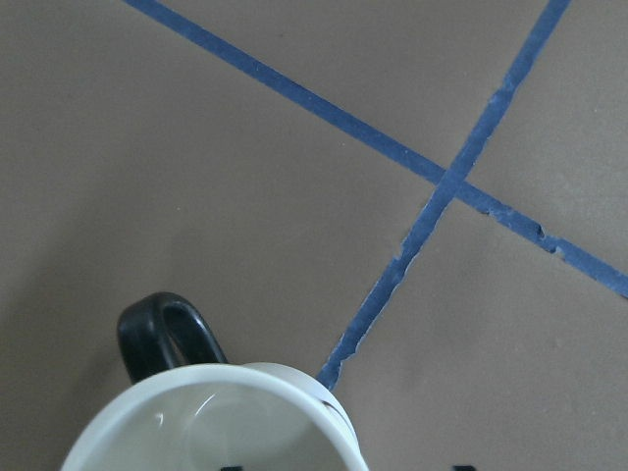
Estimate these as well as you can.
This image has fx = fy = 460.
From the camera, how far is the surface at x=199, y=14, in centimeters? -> About 25.9cm
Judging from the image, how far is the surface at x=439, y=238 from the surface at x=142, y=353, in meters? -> About 0.145m
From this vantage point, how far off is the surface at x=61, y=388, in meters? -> About 0.222m
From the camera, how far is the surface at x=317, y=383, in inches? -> About 8.4in
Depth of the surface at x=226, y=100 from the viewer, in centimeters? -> About 24.7cm
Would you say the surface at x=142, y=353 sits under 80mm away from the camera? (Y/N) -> N
